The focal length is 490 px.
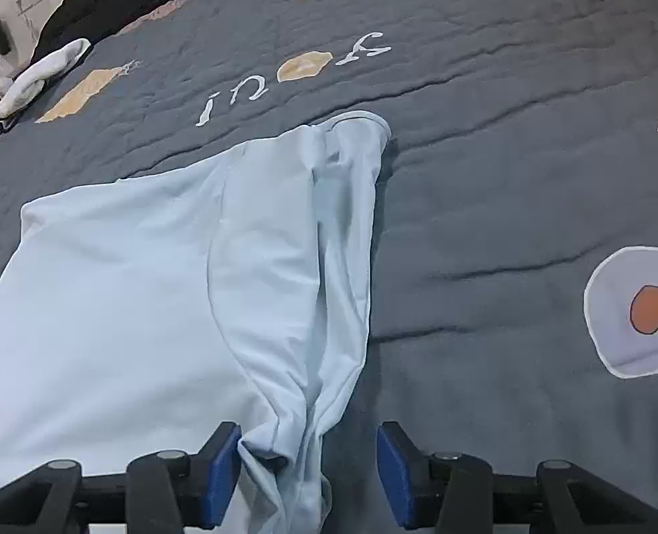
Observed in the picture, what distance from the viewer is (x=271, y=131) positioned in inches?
15.53

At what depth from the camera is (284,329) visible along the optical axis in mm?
175

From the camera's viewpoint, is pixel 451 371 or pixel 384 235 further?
pixel 384 235

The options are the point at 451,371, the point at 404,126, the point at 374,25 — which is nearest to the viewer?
the point at 451,371

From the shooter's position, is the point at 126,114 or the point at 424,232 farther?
the point at 126,114

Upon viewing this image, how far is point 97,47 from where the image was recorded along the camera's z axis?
3.491ft

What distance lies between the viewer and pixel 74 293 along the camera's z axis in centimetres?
24.4

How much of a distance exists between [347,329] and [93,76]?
3.164 ft

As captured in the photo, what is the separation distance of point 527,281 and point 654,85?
0.685 feet

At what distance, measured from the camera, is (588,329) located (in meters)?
0.184

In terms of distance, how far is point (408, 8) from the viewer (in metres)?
0.528

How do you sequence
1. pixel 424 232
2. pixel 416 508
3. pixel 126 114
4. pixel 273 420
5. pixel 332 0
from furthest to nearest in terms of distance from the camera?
pixel 332 0 → pixel 126 114 → pixel 424 232 → pixel 273 420 → pixel 416 508

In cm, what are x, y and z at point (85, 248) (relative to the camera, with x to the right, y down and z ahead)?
(-14.3, -1.3, 27.0)

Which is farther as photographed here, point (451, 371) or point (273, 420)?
point (451, 371)

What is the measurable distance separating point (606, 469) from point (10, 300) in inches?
12.44

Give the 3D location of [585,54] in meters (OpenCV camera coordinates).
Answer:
(0.204, -0.174, 0.335)

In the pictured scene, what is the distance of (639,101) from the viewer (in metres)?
0.273

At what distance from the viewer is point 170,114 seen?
1.692ft

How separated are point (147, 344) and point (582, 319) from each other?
18.2 cm

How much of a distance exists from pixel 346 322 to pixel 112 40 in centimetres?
119.6

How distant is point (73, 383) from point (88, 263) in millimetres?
86

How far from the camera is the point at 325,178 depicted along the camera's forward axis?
246 millimetres

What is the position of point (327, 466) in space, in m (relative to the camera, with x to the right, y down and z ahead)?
(0.000, 0.073, 0.174)
